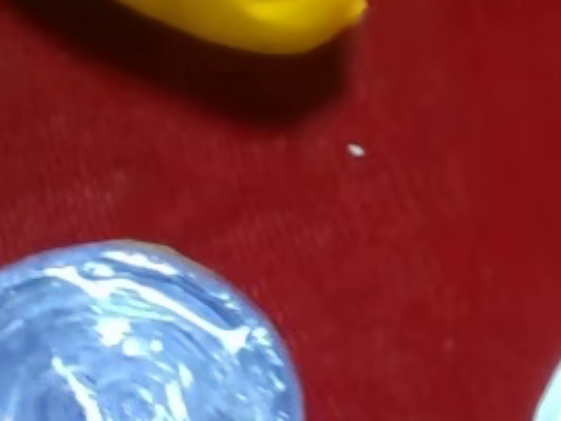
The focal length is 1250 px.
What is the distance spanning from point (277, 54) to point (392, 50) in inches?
1.27

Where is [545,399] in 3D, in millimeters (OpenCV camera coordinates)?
(66, 47, 309)

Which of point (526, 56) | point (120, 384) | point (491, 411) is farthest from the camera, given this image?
point (526, 56)

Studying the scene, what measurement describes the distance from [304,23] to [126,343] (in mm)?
128

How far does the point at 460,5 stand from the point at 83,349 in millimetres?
188

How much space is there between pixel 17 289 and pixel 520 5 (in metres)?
0.20

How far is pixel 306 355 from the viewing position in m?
0.33

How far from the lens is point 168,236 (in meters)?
0.33

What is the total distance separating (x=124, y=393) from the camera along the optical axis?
20.3cm

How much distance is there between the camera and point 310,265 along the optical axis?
0.33 metres

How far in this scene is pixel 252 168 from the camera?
1.103ft

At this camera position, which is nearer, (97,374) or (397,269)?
(97,374)

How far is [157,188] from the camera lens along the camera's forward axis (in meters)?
0.33

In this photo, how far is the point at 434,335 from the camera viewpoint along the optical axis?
1.079 ft

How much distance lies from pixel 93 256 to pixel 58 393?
0.02m

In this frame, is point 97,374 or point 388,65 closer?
point 97,374

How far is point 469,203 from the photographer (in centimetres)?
33.9

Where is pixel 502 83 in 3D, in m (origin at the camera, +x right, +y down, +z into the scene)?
(0.062, -0.036, 0.349)

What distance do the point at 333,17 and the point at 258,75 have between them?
0.121 ft

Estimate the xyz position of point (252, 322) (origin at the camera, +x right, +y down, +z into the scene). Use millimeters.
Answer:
(-5, 19, 210)

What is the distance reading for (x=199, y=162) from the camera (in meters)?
0.34

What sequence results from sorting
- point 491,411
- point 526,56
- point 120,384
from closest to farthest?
1. point 120,384
2. point 491,411
3. point 526,56

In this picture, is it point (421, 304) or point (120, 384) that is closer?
point (120, 384)
